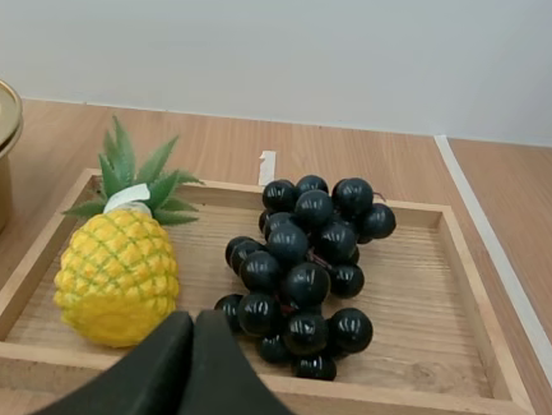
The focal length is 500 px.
1. Could you estimate how far the wooden tray at (441, 391) is from the camera? Write numbers in words.
two hundred forty-five millimetres
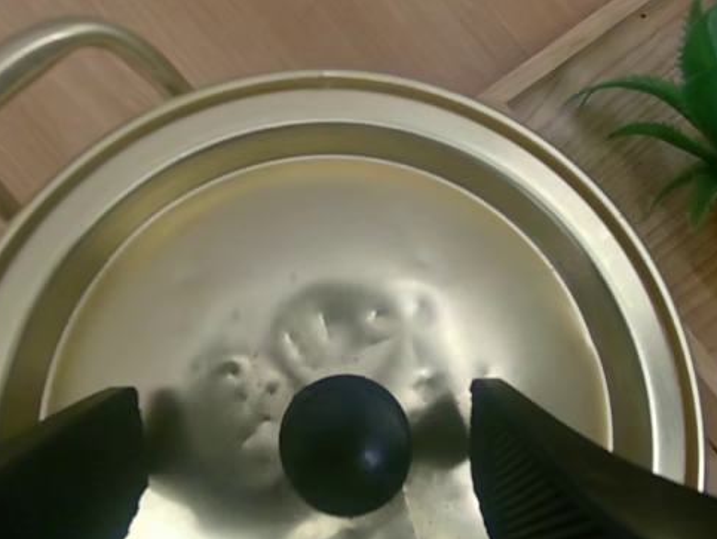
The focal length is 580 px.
2. Could you estimate how far point (462, 167) is from the camera? Write numbers in words.
one hundred forty-four millimetres
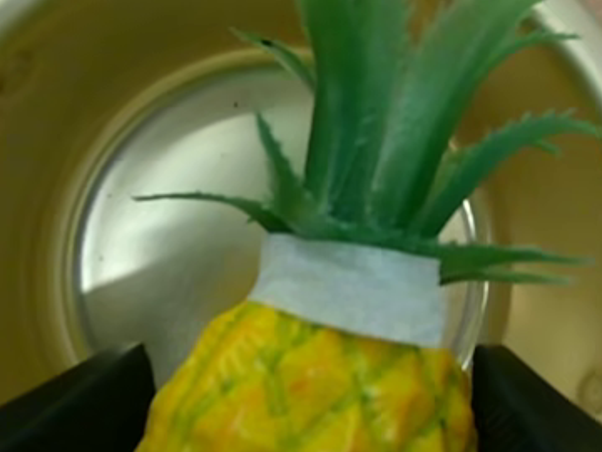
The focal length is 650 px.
3. Could you estimate how far point (475, 444) is from the camera? Write numbers in words.
one hundred two millimetres
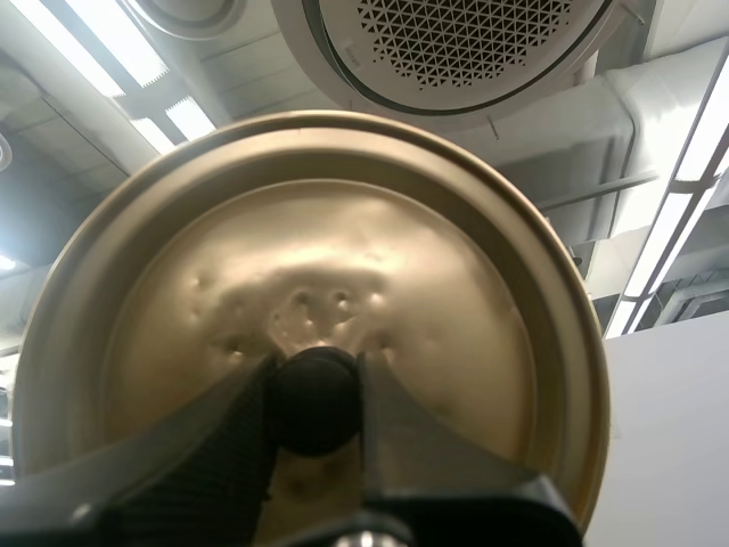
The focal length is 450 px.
4. Could you estimate how far point (275, 81) is from the camera? Write numbers in words.
two thousand two hundred four millimetres
